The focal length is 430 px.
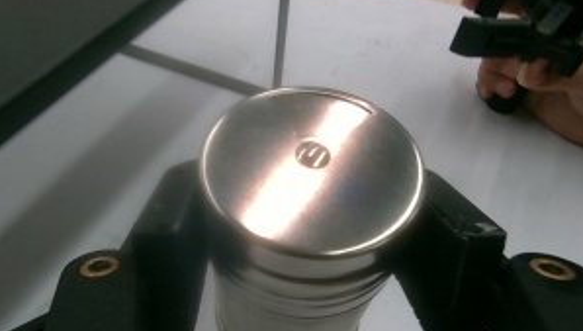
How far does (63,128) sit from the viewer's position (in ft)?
1.058

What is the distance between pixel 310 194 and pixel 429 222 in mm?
29

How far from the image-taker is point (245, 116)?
0.072 m

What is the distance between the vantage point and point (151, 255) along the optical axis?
0.067 m

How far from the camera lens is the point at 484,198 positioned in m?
0.311

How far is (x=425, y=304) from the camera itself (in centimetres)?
8.3

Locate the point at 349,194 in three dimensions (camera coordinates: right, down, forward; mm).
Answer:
(8, 4, 65)

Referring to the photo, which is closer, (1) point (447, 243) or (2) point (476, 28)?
(1) point (447, 243)

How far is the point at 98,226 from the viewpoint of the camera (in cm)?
26.7

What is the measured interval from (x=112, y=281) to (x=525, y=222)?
30.1 cm

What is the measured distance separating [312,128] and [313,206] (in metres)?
0.015

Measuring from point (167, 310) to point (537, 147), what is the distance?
35.4 cm

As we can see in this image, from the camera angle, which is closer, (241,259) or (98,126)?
(241,259)

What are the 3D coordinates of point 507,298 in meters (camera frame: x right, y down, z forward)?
(0.034, 0.021, 0.070)

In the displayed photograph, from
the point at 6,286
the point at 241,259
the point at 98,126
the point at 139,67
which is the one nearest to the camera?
the point at 241,259

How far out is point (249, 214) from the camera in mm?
61

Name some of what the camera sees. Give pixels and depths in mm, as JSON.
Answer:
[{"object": "can", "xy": [308, 228], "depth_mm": 61}]

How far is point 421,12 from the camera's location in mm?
475
